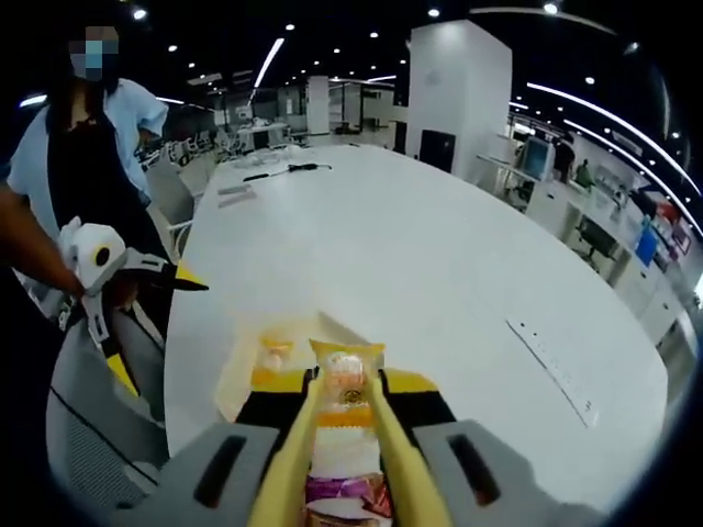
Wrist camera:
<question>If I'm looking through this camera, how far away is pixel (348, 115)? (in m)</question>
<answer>It's roughly 5.761 m from the lens.</answer>
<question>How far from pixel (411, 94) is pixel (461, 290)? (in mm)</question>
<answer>Just about 3244 mm.</answer>
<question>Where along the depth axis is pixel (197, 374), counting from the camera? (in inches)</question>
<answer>I'd estimate 10.2 in.</answer>
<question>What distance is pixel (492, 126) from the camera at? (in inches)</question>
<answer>Its depth is about 82.6 in.</answer>
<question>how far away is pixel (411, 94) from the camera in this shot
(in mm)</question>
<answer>It's roughly 2428 mm from the lens.</answer>
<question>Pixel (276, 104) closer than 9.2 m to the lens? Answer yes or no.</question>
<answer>yes</answer>
